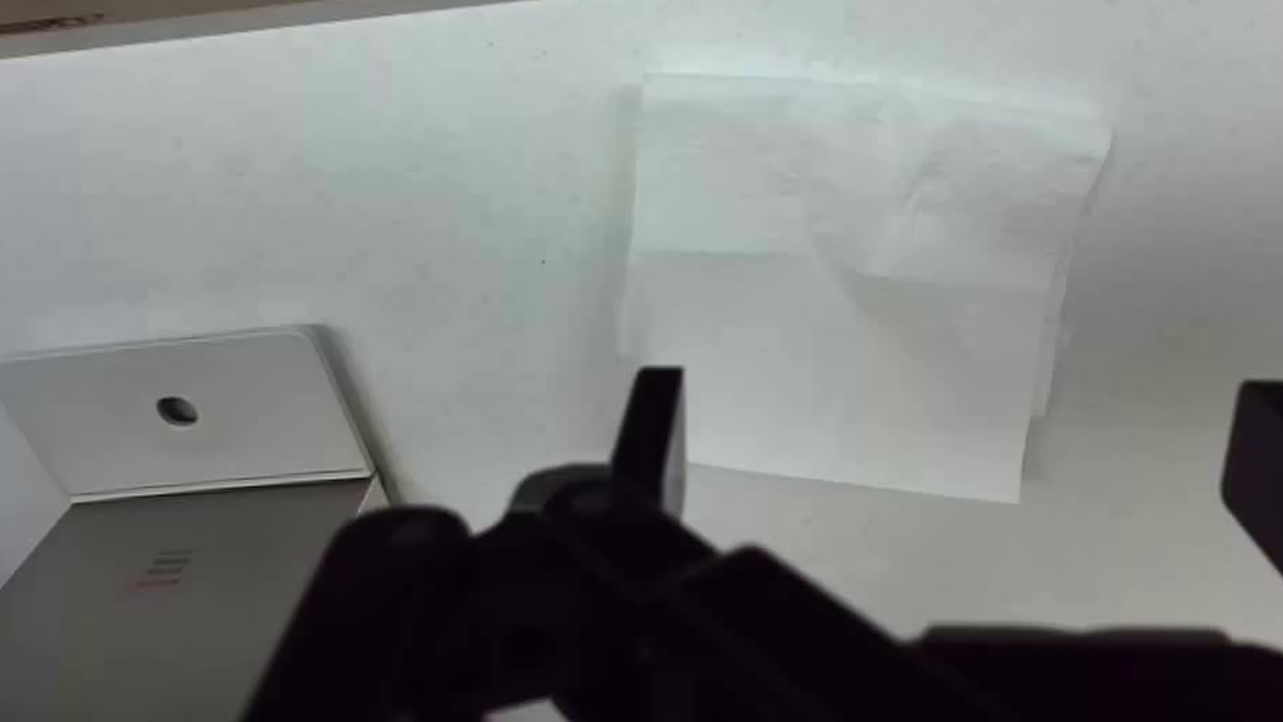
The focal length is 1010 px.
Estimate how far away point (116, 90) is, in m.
0.471
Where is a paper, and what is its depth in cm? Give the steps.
Location: (856, 212)
Opposite edges: (629, 256), (1058, 309)
Span in pixels = sqrt((1058 - 629)^2 + (309 - 256)^2) = 432 px
Real span: about 22.0 cm
Depth = focal length * real span / span in pixels = 1010 * 22.0 / 432 = 51.4 cm
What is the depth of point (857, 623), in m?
0.089
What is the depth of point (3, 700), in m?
0.454
